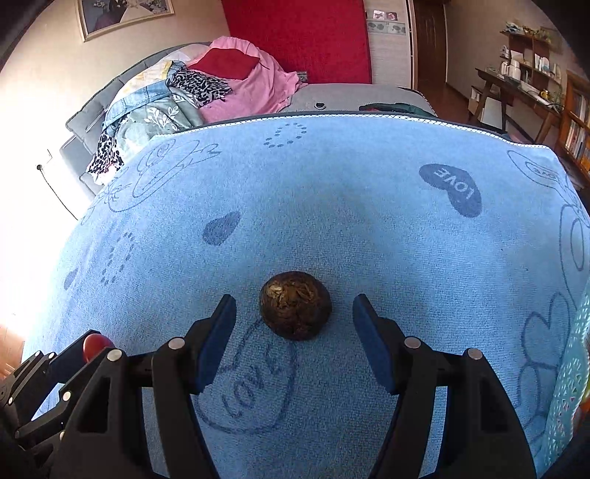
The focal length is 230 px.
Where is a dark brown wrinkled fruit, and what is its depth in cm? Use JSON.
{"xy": [295, 305], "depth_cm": 11.5}
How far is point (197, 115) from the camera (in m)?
0.813
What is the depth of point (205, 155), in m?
0.273
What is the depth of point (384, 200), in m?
0.175
